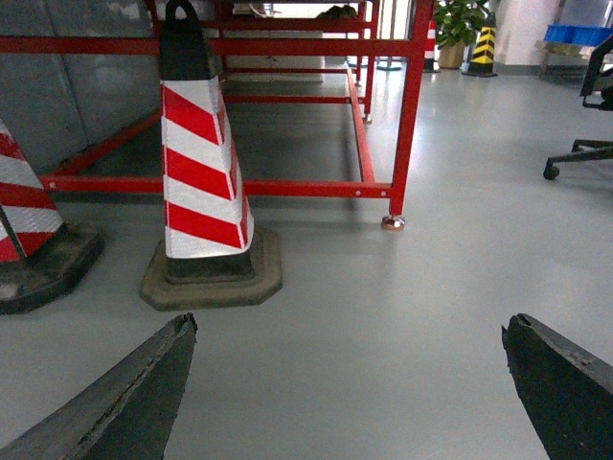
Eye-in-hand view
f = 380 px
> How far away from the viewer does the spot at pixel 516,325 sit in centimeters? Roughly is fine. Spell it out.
Nine centimetres.
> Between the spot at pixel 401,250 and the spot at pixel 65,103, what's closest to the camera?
The spot at pixel 401,250.
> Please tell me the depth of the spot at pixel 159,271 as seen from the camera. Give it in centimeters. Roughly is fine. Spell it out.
One hundred two centimetres.
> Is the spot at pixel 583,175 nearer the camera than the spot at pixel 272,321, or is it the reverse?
The spot at pixel 272,321.
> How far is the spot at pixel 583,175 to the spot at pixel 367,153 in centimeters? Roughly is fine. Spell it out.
One hundred four centimetres.
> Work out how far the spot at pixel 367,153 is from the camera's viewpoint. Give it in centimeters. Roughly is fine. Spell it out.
One hundred fifty-one centimetres.
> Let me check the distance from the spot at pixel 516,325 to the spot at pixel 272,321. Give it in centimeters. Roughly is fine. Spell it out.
Eighty-five centimetres.
